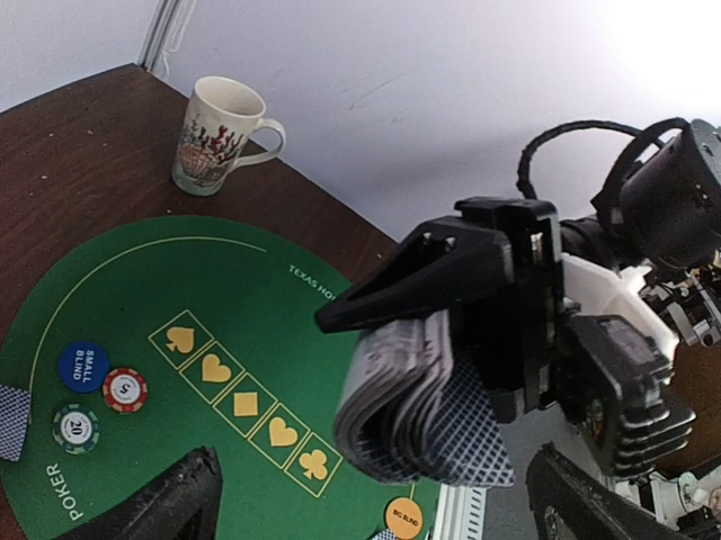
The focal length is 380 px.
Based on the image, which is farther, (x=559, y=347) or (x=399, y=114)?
(x=399, y=114)

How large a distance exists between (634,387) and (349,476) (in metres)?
0.341

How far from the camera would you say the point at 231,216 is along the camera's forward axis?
0.475 m

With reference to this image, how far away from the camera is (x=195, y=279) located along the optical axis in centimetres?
38.7

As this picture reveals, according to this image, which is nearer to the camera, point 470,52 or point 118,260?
point 118,260

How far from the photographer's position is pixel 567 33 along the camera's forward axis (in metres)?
0.442

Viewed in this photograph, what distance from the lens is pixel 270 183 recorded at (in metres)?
0.563

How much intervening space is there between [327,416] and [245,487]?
122 millimetres

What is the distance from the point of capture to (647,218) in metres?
0.145

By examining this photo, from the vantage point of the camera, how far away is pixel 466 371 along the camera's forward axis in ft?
0.531

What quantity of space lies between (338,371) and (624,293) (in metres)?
0.357

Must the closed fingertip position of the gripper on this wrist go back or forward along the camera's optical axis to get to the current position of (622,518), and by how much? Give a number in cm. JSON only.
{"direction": "back", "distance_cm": 4.0}

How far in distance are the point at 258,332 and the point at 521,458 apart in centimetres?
43.9

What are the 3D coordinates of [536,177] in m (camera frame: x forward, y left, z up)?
(0.596, -0.285, 0.181)

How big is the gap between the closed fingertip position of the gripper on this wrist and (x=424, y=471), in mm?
24

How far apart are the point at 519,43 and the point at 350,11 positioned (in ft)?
0.881

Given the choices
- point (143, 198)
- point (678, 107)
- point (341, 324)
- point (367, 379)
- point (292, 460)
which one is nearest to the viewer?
point (367, 379)

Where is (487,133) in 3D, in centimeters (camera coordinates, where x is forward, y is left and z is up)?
(57.4, -19.1, 24.5)

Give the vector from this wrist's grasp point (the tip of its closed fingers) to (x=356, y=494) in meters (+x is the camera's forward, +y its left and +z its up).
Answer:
(0.254, 0.016, -0.166)

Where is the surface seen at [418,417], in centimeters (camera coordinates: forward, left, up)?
(10.6, -1.4, -4.0)

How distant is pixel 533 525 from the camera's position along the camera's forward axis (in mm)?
446

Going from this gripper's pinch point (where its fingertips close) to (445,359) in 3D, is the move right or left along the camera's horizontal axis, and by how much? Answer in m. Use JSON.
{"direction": "right", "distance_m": 0.022}

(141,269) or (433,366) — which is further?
(141,269)

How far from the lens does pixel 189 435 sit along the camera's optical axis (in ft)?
0.949

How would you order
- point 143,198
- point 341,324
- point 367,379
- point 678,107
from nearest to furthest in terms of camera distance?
point 367,379, point 341,324, point 143,198, point 678,107

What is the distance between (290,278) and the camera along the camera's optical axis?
0.472 meters

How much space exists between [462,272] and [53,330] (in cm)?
34.6
